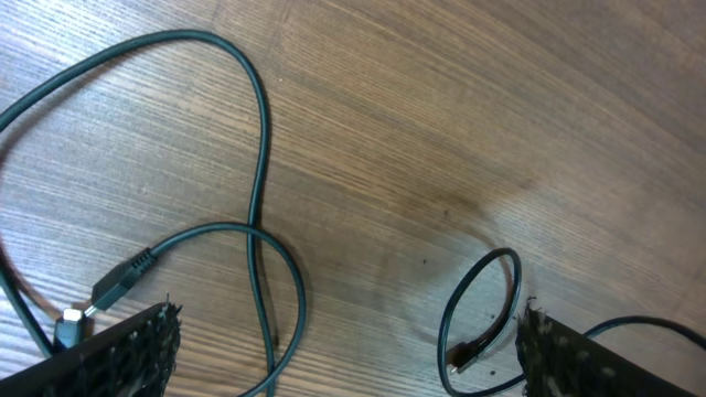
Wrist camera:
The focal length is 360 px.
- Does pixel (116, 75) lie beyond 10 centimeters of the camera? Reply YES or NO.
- YES
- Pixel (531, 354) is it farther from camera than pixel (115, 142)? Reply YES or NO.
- NO
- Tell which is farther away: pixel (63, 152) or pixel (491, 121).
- Pixel (491, 121)
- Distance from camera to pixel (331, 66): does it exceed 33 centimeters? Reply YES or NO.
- NO
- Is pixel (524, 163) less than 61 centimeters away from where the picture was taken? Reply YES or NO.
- YES
